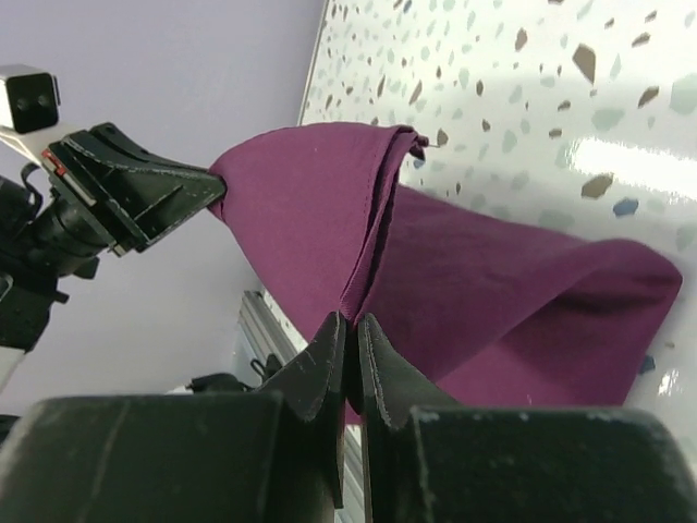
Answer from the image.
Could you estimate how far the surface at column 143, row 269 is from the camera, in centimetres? Looks like 77.9 cm.
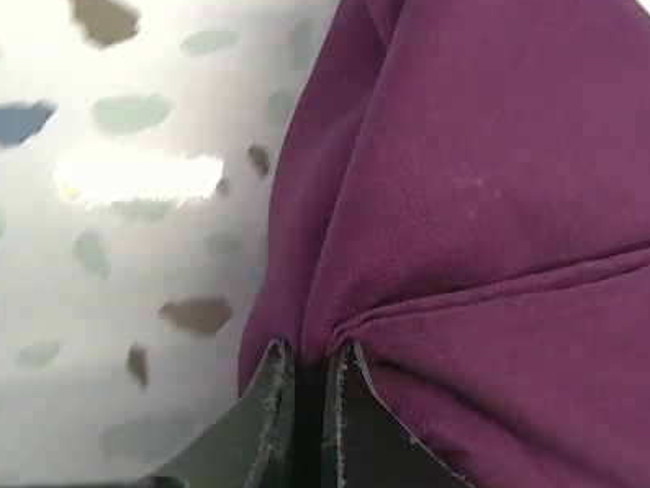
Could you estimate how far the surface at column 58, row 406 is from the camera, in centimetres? Looks like 17.6 cm.
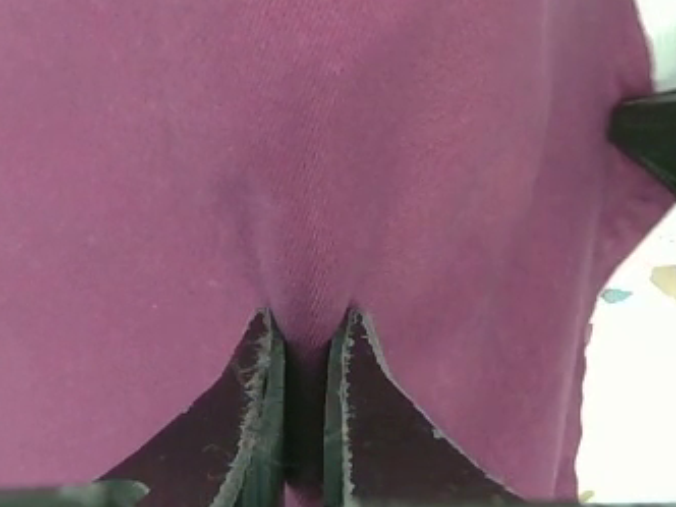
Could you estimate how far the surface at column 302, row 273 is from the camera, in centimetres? Looks like 12.9 cm.
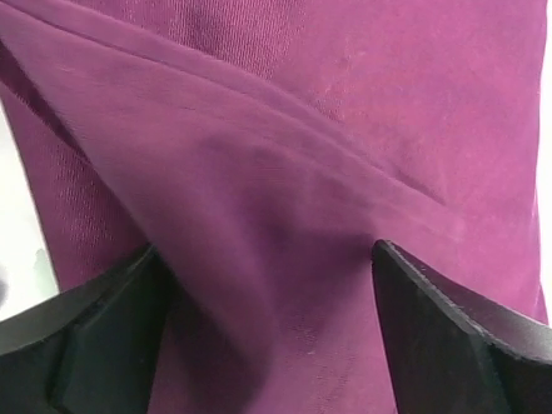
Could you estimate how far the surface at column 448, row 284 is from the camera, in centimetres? Looks like 10.6 cm.
